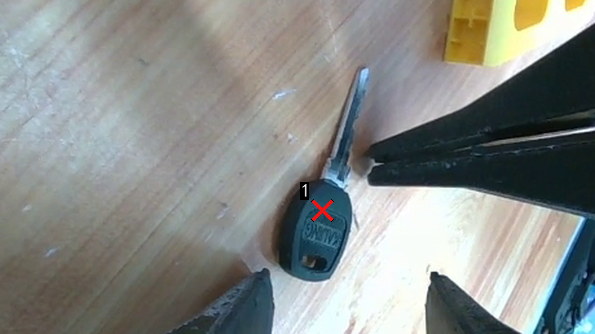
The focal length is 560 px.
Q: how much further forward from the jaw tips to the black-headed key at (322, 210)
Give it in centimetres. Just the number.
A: 2.0
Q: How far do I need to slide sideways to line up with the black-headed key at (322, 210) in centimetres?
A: left 0.6
